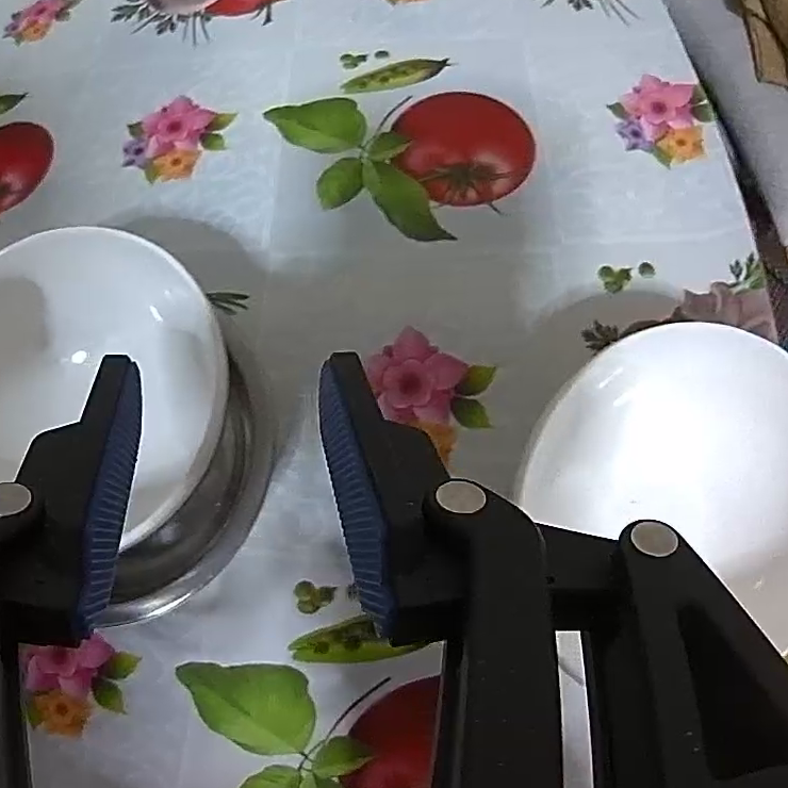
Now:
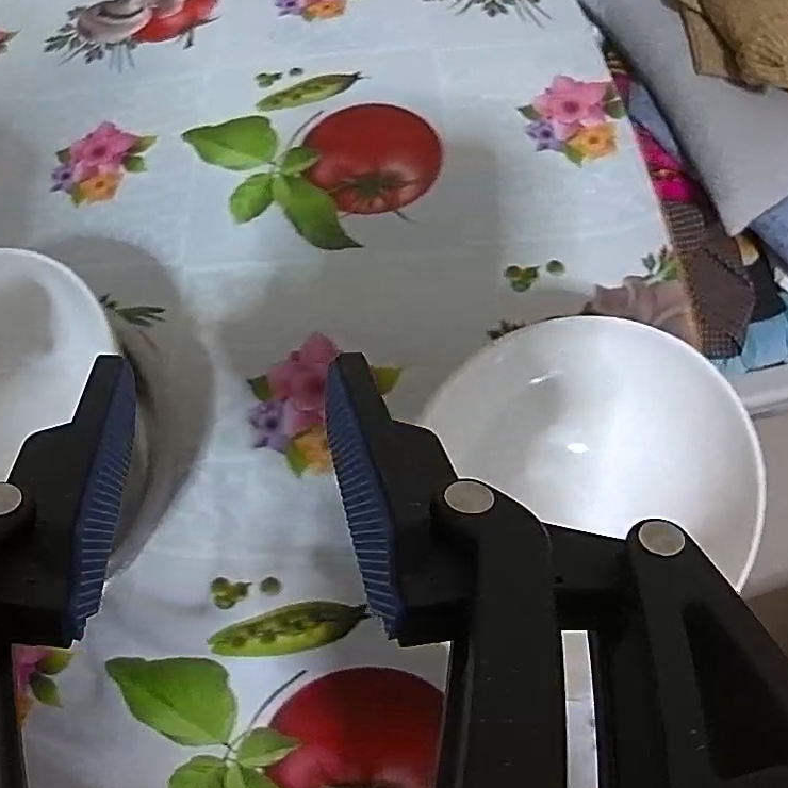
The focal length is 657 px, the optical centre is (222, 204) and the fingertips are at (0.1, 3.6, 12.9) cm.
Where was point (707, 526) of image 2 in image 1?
out of view
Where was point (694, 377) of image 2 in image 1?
out of view
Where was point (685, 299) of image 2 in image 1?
[769, 308]
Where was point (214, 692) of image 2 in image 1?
[293, 699]
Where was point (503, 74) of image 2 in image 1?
[590, 69]
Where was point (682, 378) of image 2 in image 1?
[778, 388]
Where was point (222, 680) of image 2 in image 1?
[301, 687]
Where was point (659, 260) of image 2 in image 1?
[746, 267]
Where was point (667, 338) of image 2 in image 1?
[766, 345]
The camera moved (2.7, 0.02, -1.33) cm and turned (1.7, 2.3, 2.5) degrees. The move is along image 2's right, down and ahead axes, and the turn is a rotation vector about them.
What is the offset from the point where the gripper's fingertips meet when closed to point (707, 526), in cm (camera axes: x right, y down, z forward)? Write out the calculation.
In image 1: out of view, so can't triangulate
Estimated depth ≈ 13.4 cm
Right of the camera ≈ 14.0 cm
Down from the camera ≈ 9.3 cm
From the fingertips = (right, down, depth) − fingertips = (14.0, 9.3, 13.4) − (0.1, 3.6, 12.9) = (13.9, 5.7, 0.5) cm
Between the fingers? no
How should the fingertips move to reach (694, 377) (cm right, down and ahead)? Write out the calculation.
In image 1: out of view, so can't triangulate
Estimated depth ≈ 15.1 cm
Right of the camera ≈ 13.8 cm
Down from the camera ≈ 5.1 cm
From the fingertips = (right, down, depth) − fingertips = (13.8, 5.1, 15.1) − (0.1, 3.6, 12.9) = (13.7, 1.5, 2.2) cm
Between the fingers? no
